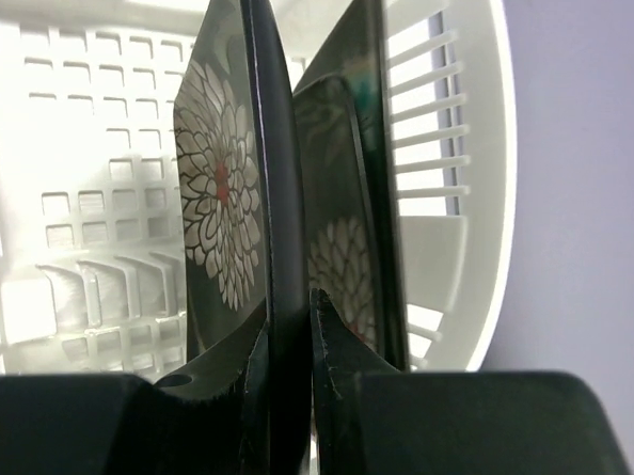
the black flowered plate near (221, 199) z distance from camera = 0.18 metres.
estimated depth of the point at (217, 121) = 0.18 metres.
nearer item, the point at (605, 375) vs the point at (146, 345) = The point at (146, 345).
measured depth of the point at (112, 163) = 0.30 metres.
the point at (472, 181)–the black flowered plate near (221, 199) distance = 0.19 metres.
